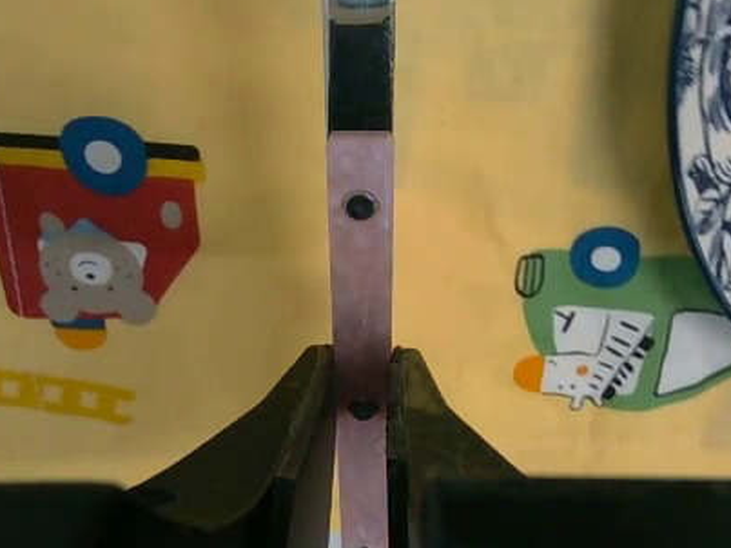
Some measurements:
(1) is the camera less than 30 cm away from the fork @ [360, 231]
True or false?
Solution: True.
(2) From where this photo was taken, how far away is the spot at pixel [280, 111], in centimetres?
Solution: 16.1
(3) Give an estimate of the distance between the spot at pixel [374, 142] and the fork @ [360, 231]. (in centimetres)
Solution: 1.6
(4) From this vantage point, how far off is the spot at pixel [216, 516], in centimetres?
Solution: 6.4
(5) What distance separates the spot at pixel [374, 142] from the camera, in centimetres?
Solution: 11.8
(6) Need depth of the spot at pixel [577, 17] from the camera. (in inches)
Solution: 6.2
